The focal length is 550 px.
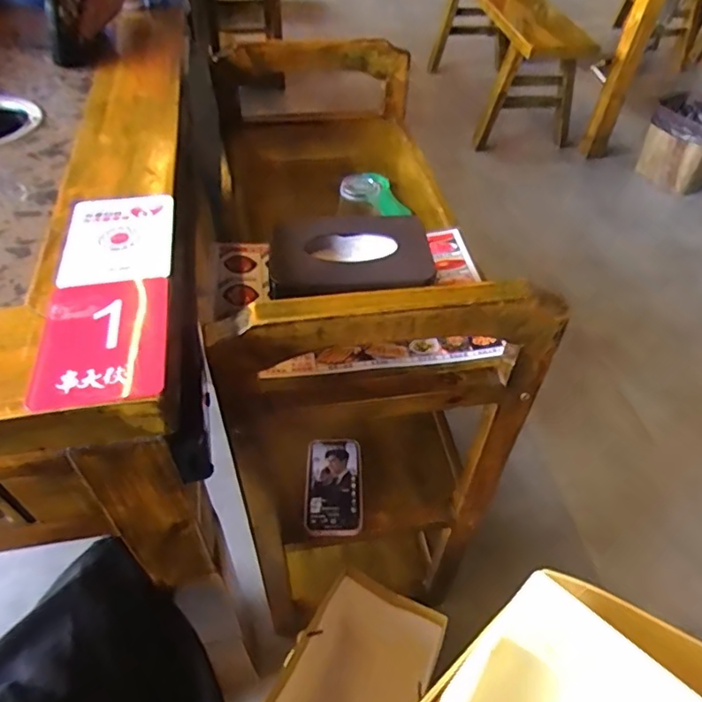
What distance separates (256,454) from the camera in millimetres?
529

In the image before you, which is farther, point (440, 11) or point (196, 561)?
point (440, 11)

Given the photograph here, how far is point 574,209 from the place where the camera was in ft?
5.56

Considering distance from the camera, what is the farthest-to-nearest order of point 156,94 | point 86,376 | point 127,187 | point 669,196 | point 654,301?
point 669,196 → point 654,301 → point 156,94 → point 127,187 → point 86,376

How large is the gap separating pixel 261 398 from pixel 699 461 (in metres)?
1.06

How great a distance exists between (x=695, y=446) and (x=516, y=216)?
75.4cm

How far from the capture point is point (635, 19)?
63.28 inches

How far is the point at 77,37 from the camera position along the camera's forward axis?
2.275ft

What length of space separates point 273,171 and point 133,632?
56.5cm

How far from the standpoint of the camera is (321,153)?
2.578 feet

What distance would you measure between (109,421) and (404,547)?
662mm

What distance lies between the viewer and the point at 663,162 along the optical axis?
1751mm

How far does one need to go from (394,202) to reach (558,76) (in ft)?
4.51

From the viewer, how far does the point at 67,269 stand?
41.1 cm

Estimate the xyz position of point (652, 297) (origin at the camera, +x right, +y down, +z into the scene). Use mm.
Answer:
(796, -141, 1459)

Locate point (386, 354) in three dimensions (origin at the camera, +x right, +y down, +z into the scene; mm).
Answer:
(35, 3, 543)

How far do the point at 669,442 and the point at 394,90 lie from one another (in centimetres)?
90.6

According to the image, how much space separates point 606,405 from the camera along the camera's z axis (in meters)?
1.21

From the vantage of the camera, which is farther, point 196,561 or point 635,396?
point 635,396

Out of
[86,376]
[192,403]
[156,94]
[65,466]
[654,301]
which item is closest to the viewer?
[86,376]

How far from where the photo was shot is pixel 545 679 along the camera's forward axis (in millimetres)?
363

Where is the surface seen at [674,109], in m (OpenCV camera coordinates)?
(0.994, -0.744, 1.697)

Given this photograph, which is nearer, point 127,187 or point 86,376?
point 86,376
